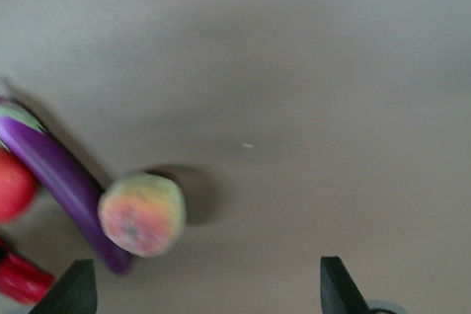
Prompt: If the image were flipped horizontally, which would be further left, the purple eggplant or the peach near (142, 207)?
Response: The peach.

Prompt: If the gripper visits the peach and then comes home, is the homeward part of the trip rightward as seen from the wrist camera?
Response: Yes.

